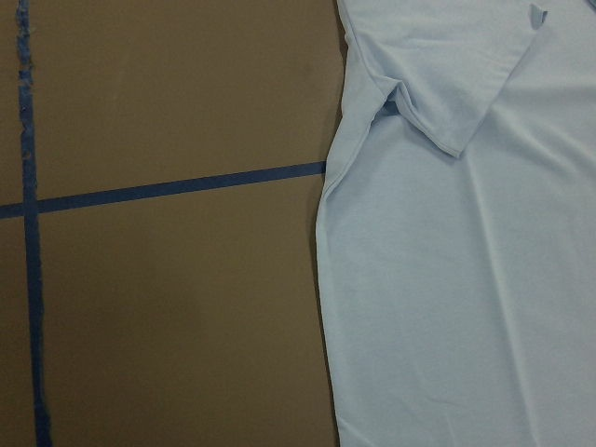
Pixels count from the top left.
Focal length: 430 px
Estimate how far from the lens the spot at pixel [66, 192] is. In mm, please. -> approx. 318mm
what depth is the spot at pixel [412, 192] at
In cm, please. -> approx. 34.7cm
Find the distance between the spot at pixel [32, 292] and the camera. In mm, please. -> approx. 299mm
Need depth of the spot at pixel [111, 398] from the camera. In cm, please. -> approx. 28.8cm
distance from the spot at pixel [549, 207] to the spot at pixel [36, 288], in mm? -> approx. 399mm
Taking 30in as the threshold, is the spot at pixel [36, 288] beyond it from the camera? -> no
